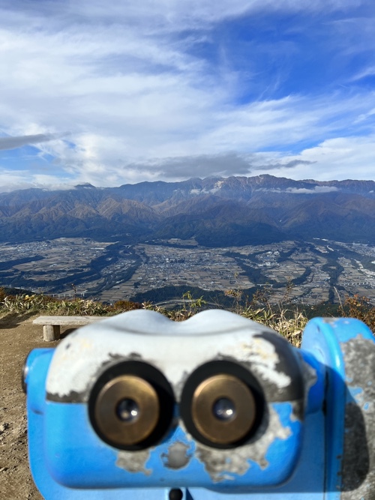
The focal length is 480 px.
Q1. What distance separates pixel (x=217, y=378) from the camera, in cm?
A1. 31.7 centimeters

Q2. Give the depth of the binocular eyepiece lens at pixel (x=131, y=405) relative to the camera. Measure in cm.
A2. 32.2 centimeters

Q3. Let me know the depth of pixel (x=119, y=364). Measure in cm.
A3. 32.6 centimeters

